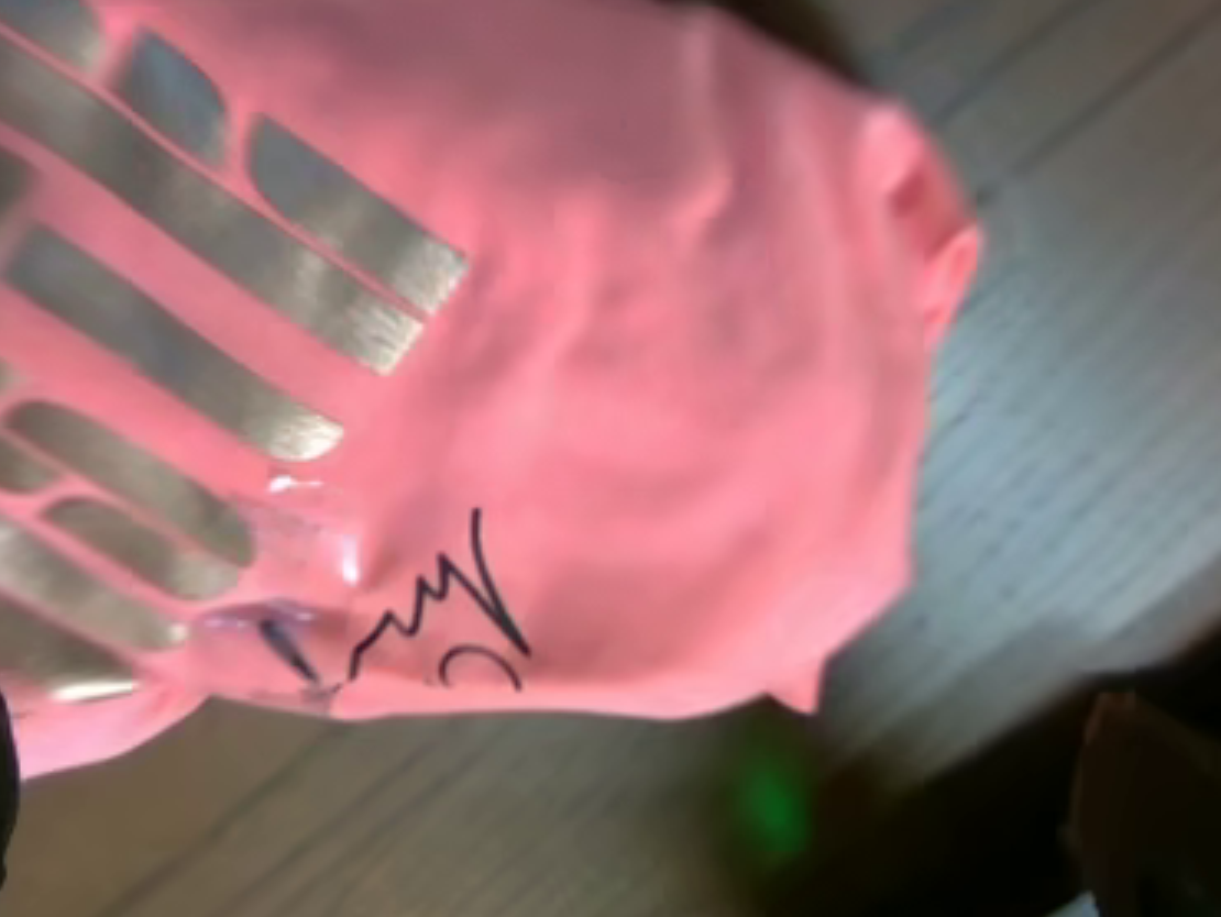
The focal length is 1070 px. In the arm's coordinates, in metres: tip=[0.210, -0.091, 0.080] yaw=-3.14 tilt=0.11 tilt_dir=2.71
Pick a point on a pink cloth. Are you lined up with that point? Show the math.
Pink cloth: pixel (565, 311)
Going straight down, the gripper lands at: (507, 479)
Gap right in the picture ≈ 0.008 m
Gap up in the picture ≈ 0.022 m
Picture right, in the arm's axes = (cos(yaw), sin(yaw)) = (cos(-3.14), sin(-3.14)) = (-1.000, -0.002)
Picture up, in the arm's axes = (-sin(yaw), cos(yaw)) = (0.002, -1.000)
Move = gap right × picture right + gap up × picture up = 0.008 × (-1.000, -0.002) + 0.022 × (0.002, -1.000) = (-0.008, -0.022) m
Target = tip + move = (0.210, -0.091) + (-0.008, -0.022) = (0.202, -0.113) m
Length of the move = √((-0.008)² + (-0.022)²) = 0.023 m
Lined up (within 0.02 m)? 0.023 ≥ 0.02, so no
